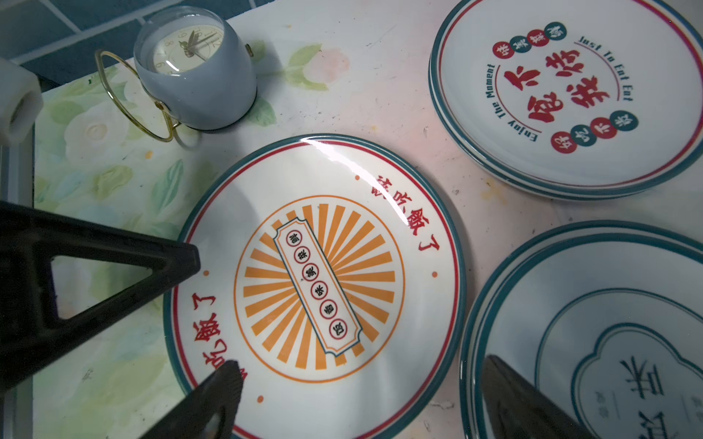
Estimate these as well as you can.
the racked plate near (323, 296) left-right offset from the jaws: left by 0.9 inches
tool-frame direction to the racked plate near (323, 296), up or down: down
